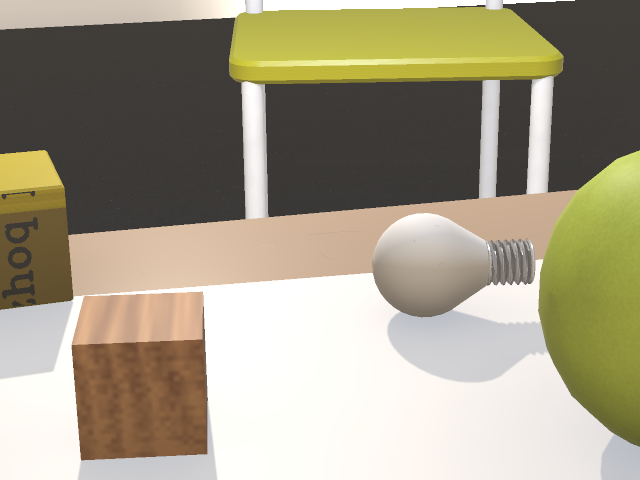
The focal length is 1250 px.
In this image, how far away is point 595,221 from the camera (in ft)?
0.899

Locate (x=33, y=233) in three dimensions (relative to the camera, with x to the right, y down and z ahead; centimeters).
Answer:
(-8.7, -0.2, 37.8)

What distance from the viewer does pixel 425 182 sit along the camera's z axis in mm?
2677

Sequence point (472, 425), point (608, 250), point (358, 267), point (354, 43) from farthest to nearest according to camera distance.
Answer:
point (354, 43) > point (358, 267) > point (472, 425) > point (608, 250)

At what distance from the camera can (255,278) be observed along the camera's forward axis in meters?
0.408

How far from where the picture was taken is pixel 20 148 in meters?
2.971

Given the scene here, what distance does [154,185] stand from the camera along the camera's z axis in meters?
2.675

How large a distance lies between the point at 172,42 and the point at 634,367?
4.088 meters

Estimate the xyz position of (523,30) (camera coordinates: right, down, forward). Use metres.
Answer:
(0.292, -0.300, 1.794)

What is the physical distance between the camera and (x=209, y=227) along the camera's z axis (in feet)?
1.500

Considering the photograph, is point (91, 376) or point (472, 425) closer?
point (91, 376)

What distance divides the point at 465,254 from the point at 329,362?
2.05 inches

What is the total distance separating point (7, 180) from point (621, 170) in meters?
0.192

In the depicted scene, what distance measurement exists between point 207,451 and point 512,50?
4.645ft

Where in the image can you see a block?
(141, 376)

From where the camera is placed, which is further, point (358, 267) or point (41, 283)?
point (358, 267)

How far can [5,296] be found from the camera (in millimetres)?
382

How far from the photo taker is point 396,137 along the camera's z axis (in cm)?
303.4
